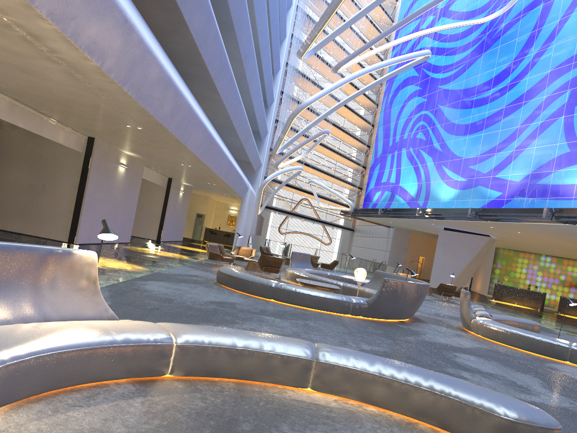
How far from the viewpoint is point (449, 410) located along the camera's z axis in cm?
434

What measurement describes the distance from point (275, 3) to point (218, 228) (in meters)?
20.6

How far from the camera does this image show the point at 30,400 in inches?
137

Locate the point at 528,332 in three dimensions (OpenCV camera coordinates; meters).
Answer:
(5.16, 2.13, 10.72)

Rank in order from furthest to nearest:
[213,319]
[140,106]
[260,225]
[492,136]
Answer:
[260,225]
[492,136]
[140,106]
[213,319]

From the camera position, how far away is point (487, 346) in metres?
10.4

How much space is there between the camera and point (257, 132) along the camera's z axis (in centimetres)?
3923

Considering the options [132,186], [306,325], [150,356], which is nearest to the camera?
[150,356]

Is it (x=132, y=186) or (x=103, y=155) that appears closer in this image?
(x=103, y=155)

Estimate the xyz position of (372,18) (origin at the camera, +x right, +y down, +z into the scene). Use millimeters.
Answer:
(9443, -24214, 56358)

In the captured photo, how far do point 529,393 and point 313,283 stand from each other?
7097 mm

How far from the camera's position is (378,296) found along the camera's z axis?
36.0ft

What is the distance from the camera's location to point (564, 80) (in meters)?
23.5

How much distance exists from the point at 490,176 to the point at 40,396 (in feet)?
89.2

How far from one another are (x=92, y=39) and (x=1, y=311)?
4.56 m

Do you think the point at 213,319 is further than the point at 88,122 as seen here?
No

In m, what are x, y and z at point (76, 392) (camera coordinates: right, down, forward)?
(-1.60, 1.20, 3.78)

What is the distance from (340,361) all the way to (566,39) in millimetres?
25176

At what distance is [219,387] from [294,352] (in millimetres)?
793

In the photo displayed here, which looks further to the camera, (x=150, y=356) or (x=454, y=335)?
(x=454, y=335)

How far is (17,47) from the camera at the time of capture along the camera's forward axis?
24.0 feet

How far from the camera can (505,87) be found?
27356 millimetres

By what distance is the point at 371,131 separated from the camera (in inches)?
2453
